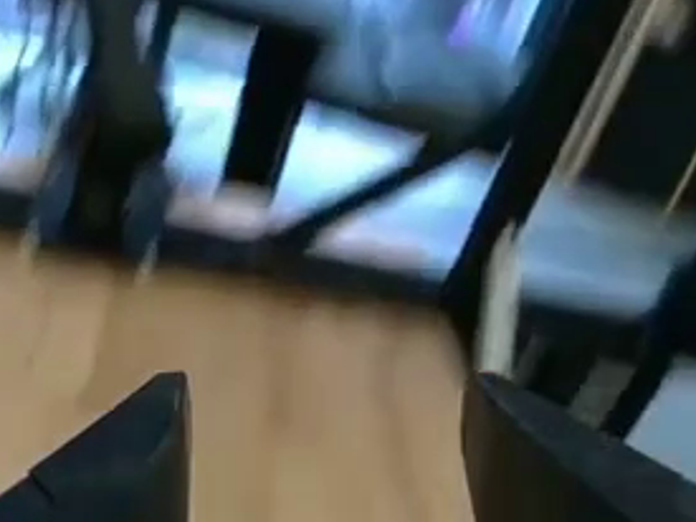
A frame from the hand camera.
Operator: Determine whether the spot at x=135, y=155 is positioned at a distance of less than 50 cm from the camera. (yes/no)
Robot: No
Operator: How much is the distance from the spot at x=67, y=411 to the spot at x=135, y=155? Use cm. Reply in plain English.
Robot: The distance of the spot at x=67, y=411 from the spot at x=135, y=155 is about 25.2 cm.
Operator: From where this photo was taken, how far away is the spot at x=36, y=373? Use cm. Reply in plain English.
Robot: From the lens, the spot at x=36, y=373 is about 59.0 cm away.
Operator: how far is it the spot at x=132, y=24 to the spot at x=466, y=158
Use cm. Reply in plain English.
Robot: Straight-line distance, the spot at x=132, y=24 to the spot at x=466, y=158: 35.7 cm.
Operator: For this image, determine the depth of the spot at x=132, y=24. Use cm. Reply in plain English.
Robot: The estimated depth of the spot at x=132, y=24 from the camera is 68.1 cm.
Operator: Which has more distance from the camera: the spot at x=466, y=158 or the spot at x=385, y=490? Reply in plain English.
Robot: Checking the spot at x=385, y=490 against the spot at x=466, y=158, the farther from the camera turns out to be the spot at x=466, y=158.
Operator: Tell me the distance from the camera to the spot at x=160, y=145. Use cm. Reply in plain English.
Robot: In this image, the depth of the spot at x=160, y=145 is roughly 70.6 cm.
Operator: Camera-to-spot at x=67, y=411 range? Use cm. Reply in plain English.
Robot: The image puts the spot at x=67, y=411 at a depth of 56.9 cm.
